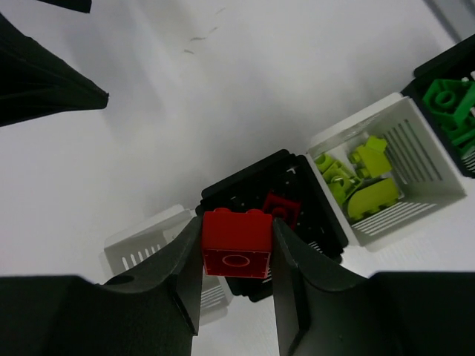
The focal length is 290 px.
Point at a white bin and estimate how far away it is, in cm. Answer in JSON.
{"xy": [424, 173], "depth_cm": 21.9}
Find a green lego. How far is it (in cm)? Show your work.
Location: (381, 194)
Edge pixels: (348, 210), (397, 188)
Size in pixels = √((397 - 348)² + (210 - 188)²) = 54 px
True size ≈ 4.6 cm
Distance = focal length · true size / size in pixels = 290 · 4.6 / 54 = 24.7 cm
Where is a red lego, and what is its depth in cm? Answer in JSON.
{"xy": [236, 239], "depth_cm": 13.0}
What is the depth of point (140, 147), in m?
0.330
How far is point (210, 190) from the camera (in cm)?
20.7
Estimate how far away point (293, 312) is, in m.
0.082
